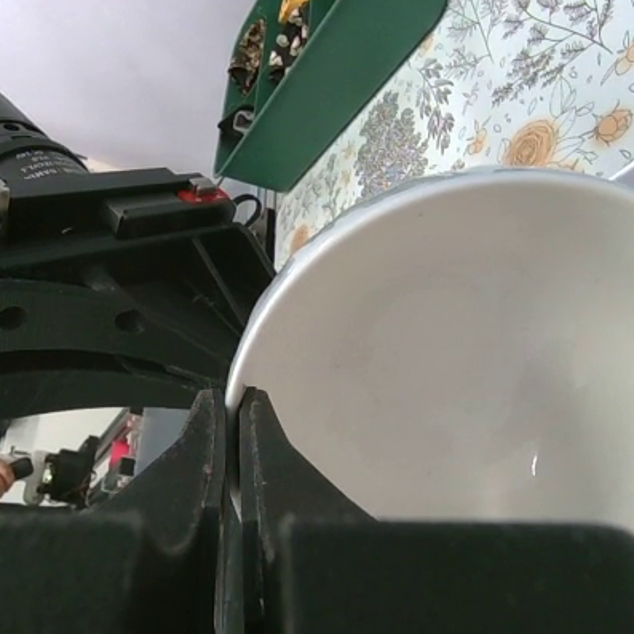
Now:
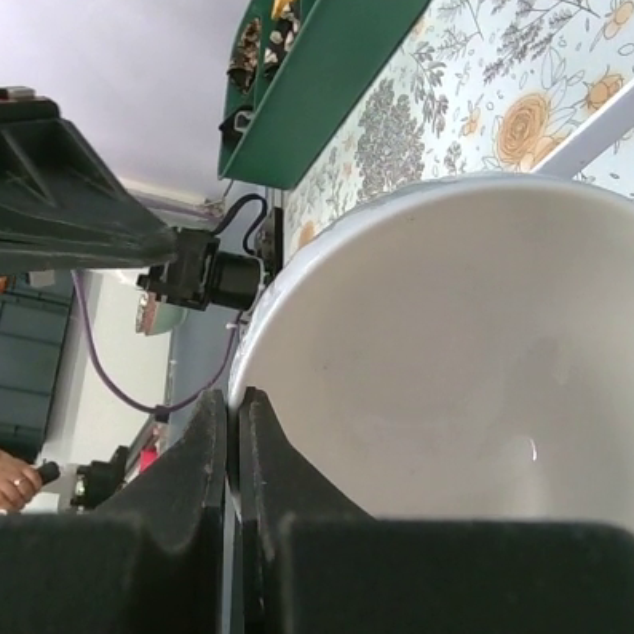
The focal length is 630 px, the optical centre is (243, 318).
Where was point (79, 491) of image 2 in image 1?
[46, 478]
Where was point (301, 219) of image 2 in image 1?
[294, 222]
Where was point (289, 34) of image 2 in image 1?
[296, 39]
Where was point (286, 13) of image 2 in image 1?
[294, 18]
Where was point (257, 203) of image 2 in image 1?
[252, 203]
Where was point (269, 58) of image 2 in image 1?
[274, 60]
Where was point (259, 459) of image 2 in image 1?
on the gripper
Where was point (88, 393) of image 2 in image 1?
hidden
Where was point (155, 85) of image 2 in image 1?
[153, 77]
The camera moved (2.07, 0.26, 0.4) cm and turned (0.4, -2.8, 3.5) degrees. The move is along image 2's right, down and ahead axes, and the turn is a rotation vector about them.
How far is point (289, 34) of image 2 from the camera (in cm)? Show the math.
Same point in image 1: (296, 39)
Lens distortion: small
With the camera's turn undone = (296, 39) rotated by (-0.4, 2.8, -3.5) degrees = (310, 39)
Disparity in x = 310 − 289 = 21 px
Pixels from centre = 310 − 243 = 67 px
Depth = (focal length × move right − pixels from centre × move ahead) / disparity = (630 × 2.07 − 67 × 0.4) / 21 = (1304.1 − 26.8) / 21 = 1277.3 / 21 = 60.8 cm
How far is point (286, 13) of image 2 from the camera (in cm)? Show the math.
Same point in image 1: (294, 18)
Lens distortion: small
With the camera's turn undone = (294, 18) rotated by (-0.4, 2.8, -3.5) degrees = (307, 19)
Disparity in x = 307 − 286 = 21 px
Pixels from centre = 307 − 243 = 64 px
Depth = (focal length × move right − pixels from centre × move ahead) / disparity = (630 × 2.07 − 64 × 0.4) / 21 = (1304.1 − 25.6) / 21 = 1278.5 / 21 = 60.9 cm
